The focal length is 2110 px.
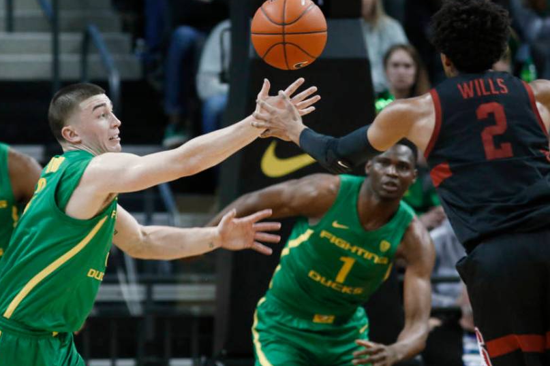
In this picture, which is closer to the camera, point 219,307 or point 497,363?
point 497,363

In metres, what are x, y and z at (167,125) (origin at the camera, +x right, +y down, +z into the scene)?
(-0.97, -0.52, 19.18)

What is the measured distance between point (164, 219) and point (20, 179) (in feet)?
18.6

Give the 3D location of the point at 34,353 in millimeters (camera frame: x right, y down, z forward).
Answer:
(-1014, 719, 8890)

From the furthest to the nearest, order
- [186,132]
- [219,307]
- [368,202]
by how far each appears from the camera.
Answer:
1. [186,132]
2. [219,307]
3. [368,202]

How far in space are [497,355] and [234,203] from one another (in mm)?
4156

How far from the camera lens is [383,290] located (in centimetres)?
1422

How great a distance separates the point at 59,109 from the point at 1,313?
36.5 inches

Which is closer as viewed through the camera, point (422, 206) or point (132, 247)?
point (132, 247)

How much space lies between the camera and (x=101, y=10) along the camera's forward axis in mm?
21316

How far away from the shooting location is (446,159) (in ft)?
28.6

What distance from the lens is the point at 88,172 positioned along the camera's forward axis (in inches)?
339

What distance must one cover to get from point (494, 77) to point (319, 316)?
370 cm

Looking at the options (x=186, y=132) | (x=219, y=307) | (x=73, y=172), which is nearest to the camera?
(x=73, y=172)

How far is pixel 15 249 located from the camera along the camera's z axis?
29.5 feet

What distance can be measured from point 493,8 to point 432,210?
716 cm

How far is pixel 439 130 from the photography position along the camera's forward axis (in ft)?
28.6

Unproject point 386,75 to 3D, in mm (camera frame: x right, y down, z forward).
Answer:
(879, -850, 16720)

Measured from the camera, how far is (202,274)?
16841 mm

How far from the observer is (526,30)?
1877cm

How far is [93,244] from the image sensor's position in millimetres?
8920

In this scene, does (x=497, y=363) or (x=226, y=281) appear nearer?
(x=497, y=363)

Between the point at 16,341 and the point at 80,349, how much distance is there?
6.70 meters
